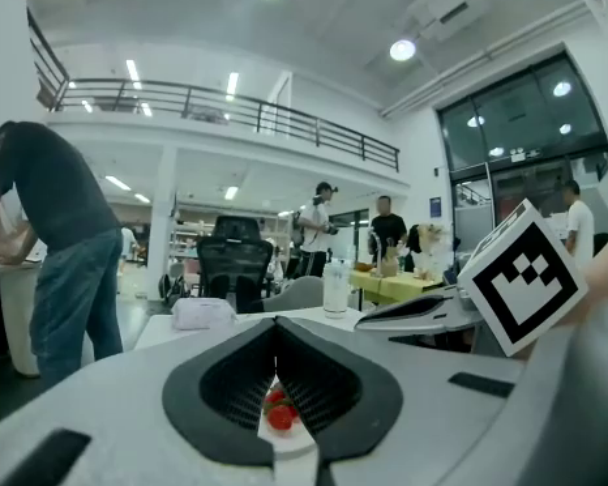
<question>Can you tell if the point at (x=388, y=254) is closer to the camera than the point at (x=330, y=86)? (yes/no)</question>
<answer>yes</answer>
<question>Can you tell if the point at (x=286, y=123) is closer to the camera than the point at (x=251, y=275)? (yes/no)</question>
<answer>no</answer>
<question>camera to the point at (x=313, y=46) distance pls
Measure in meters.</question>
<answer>Estimated at 3.62 m.</answer>
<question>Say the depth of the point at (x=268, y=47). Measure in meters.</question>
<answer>3.17 m or so.</answer>
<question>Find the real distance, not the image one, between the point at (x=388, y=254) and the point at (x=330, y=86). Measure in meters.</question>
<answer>It's about 4.73 m.</answer>
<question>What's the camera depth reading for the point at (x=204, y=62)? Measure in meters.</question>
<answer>Somewhere near 3.54 m.</answer>
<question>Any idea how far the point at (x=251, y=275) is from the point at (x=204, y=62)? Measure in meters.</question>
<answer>Best guess: 5.86 m.</answer>
